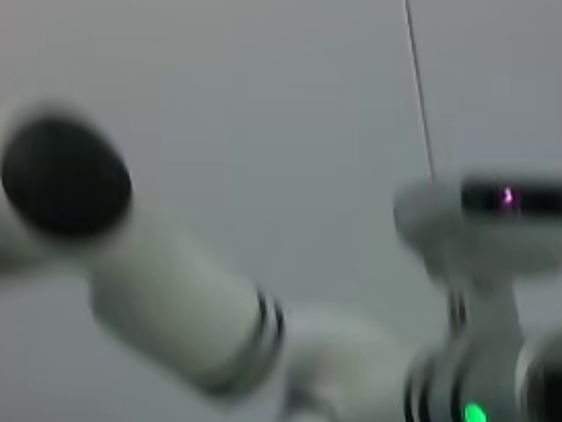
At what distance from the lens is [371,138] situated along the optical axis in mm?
889

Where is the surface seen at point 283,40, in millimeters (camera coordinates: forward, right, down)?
(889, 2, -119)

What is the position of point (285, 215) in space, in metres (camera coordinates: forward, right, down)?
(0.888, 0.003, 0.003)

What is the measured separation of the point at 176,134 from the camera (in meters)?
0.89

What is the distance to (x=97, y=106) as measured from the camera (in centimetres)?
88.7

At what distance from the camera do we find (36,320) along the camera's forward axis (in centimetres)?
88.0

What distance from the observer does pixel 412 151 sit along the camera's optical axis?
35.03 inches

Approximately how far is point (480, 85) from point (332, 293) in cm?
18.2

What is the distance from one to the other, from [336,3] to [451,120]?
11.5 cm

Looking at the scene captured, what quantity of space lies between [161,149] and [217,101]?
0.168ft

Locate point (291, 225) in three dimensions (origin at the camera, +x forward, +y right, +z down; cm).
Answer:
(88.8, 0.7, 1.0)

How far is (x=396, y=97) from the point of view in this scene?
2.919ft

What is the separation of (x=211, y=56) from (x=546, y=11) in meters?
0.24

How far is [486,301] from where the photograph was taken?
55.2 centimetres

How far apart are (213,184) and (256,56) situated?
3.71 inches

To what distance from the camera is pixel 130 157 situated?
88.7 centimetres

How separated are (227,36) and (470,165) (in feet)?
0.64

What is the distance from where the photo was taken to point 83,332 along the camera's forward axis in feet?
2.89
